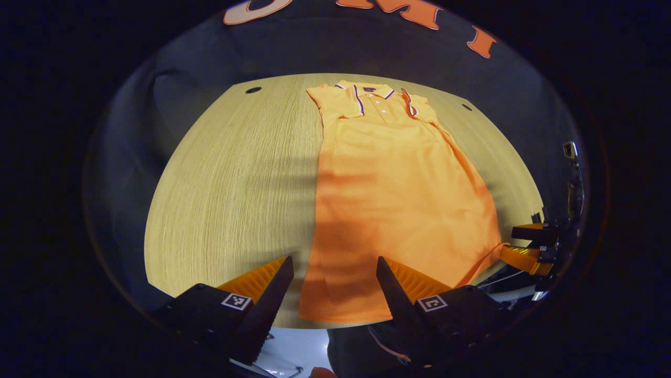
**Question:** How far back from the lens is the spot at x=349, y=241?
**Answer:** 190 mm

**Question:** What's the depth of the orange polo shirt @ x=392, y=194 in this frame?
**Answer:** 225 mm

